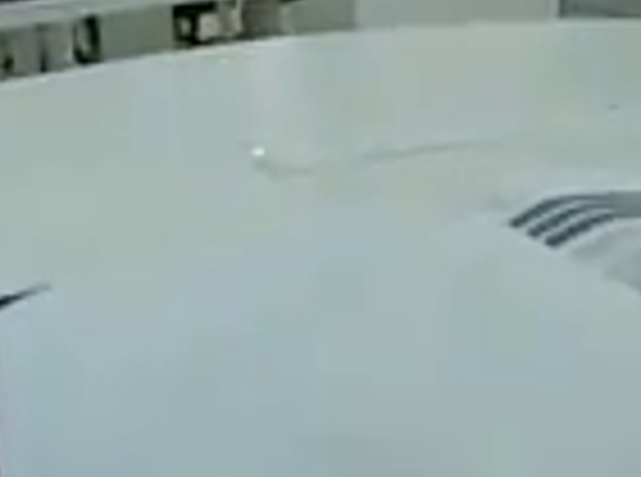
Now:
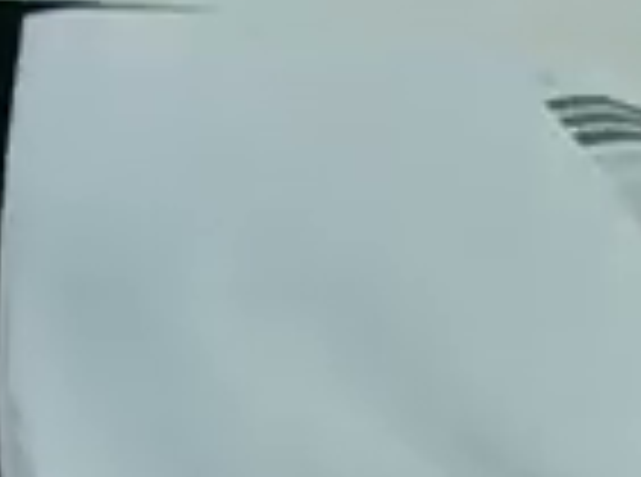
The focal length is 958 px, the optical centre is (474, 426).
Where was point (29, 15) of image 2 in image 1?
out of view
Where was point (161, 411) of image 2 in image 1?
out of view
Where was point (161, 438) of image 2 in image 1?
out of view
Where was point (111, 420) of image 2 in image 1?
out of view
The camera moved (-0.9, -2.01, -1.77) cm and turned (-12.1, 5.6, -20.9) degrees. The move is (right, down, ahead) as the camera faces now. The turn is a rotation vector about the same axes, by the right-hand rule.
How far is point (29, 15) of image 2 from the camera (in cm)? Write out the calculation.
Same point in image 1: out of view, so can't triangulate
Estimated depth: about 28.5 cm
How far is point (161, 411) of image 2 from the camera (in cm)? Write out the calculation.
Same point in image 1: out of view, so can't triangulate
Estimated depth: about 18.4 cm
